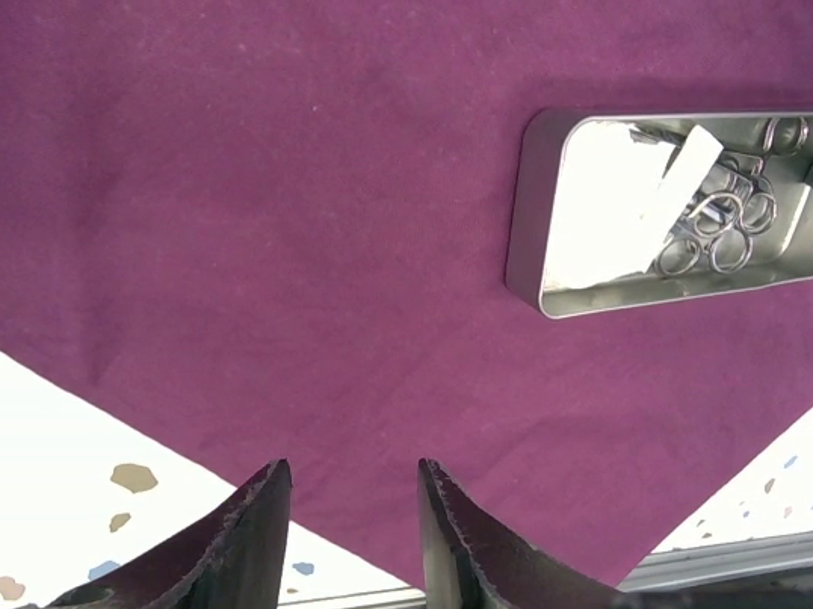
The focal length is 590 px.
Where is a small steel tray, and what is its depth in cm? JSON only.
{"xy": [795, 250], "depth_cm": 34.5}
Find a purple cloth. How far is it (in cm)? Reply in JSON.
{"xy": [224, 215], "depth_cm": 22.3}
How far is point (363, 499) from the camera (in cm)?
32.2
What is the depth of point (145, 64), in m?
0.190
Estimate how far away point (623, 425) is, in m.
0.375
